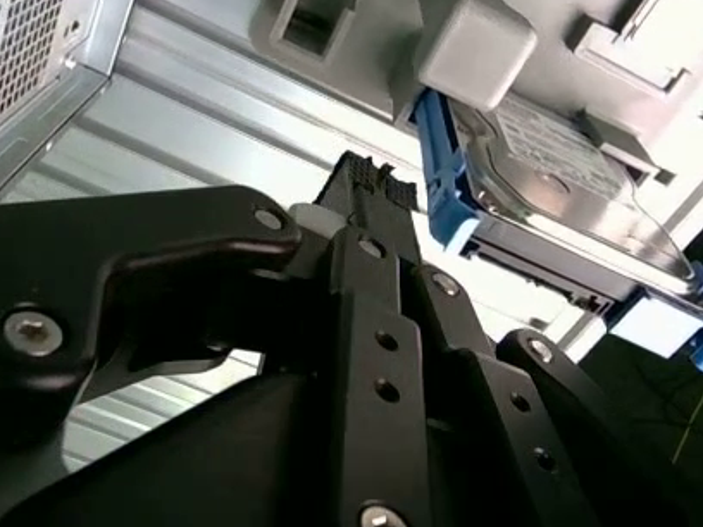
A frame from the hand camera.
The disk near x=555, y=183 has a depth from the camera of 26.0 centimeters.
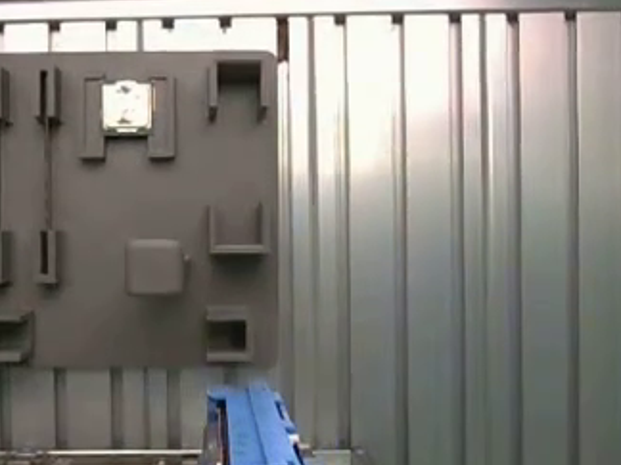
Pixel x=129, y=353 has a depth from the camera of 50.8 centimeters.
